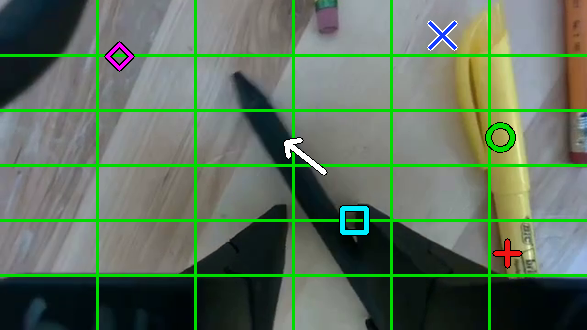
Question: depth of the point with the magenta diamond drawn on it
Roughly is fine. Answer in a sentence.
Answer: The distance between the lens and the point with the magenta diamond drawn on it is 9 cm.

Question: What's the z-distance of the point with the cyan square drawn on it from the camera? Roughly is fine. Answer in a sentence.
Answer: Seen from the camera, the point with the cyan square drawn on it lies at a depth of 10 cm.

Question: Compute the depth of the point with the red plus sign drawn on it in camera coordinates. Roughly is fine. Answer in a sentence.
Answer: The point with the red plus sign drawn on it lies at roughly 10 cm from the camera.

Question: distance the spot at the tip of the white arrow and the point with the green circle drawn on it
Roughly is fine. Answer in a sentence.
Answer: The distance of the spot at the tip of the white arrow from the point with the green circle drawn on it is about 7 cm.

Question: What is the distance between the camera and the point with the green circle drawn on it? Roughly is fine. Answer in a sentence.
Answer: The point with the green circle drawn on it is at a depth of 9 cm.

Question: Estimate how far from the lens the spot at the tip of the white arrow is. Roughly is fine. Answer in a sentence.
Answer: From where the picture was taken, the spot at the tip of the white arrow is about 10 cm away.

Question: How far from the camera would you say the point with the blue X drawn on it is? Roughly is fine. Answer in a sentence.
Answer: The point with the blue X drawn on it appears at a camera distance of 9 cm.

